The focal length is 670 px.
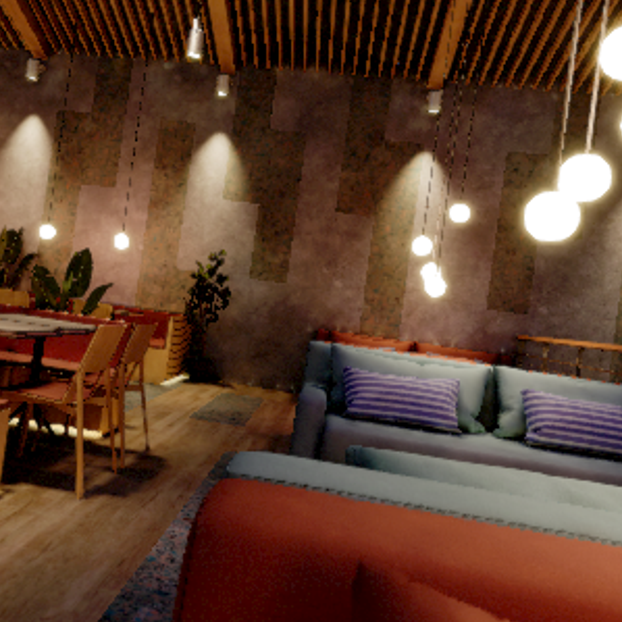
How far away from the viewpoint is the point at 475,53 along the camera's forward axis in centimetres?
828

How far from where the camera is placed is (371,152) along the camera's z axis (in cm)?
876

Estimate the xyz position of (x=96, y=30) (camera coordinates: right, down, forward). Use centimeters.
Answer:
(-293, -382, 861)

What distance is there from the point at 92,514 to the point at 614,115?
810 cm

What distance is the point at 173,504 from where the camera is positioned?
334cm

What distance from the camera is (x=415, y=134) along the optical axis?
8753mm

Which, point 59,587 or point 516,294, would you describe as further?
point 516,294

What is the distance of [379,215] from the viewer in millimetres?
8755

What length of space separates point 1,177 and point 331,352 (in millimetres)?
6617

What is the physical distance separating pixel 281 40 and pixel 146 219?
289 cm

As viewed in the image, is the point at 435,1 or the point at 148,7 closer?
the point at 435,1

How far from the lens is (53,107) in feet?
29.0

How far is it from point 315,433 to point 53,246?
255 inches

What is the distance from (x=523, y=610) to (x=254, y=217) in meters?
8.38

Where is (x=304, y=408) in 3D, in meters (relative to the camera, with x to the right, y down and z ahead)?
(-0.06, 0.53, 3.71)

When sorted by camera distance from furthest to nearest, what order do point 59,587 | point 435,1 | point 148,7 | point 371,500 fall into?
point 148,7
point 435,1
point 59,587
point 371,500

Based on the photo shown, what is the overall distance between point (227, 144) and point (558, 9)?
4.07 metres

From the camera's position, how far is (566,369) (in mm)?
8705

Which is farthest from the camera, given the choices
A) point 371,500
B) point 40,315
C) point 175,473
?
point 40,315

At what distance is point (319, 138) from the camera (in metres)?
8.77

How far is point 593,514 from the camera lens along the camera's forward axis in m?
0.83

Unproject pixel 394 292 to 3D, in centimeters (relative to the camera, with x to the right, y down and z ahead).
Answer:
(100, -25, 875)

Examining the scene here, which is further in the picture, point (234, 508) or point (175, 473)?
point (175, 473)
